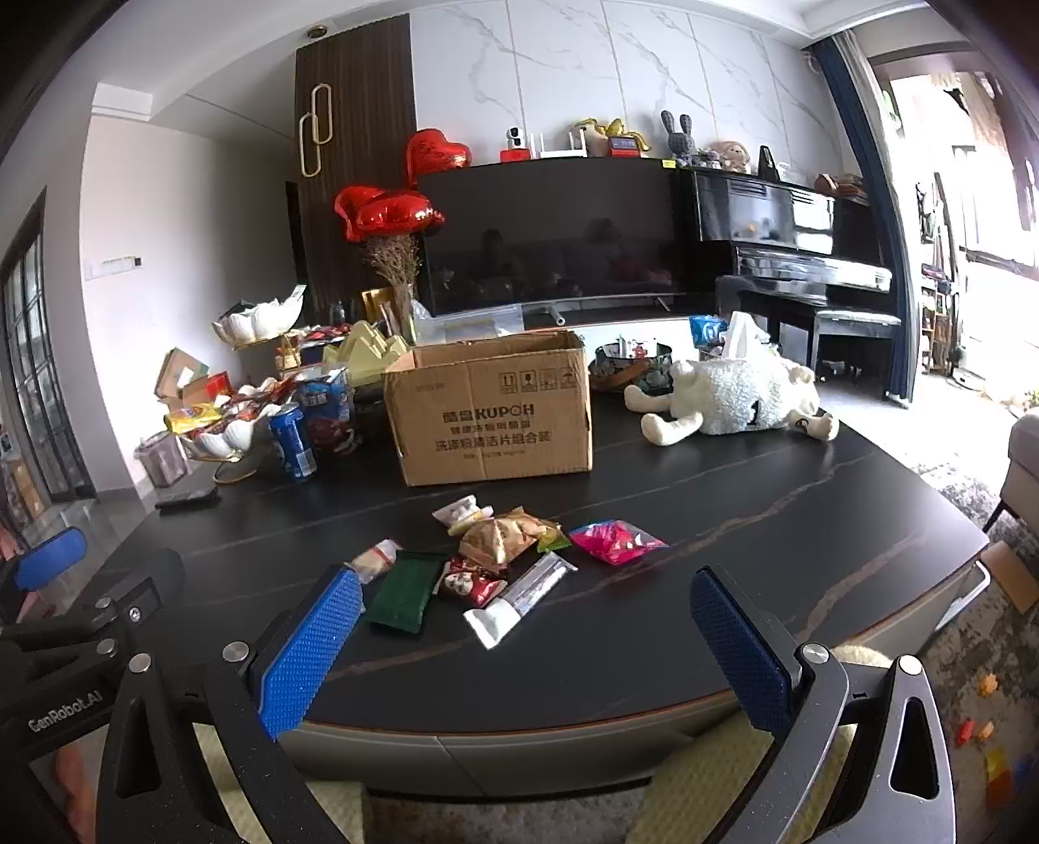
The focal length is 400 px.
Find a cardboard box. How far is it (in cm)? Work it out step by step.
Pixel: (503, 406)
Edge pixels: (389, 417), (589, 399)
Size in the image = √((589 - 389)² + (417 - 399)²) = 201 px
True size ≈ 23.1 cm
Distance = focal length · true size / size in the image = 400 · 23.1 / 201 = 46.0 cm
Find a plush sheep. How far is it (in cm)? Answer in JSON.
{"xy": [763, 391], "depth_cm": 49.8}
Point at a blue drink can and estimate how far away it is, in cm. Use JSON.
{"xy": [293, 449], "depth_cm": 51.5}
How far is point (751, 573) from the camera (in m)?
0.298
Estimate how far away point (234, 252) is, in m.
2.290
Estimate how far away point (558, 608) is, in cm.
30.3
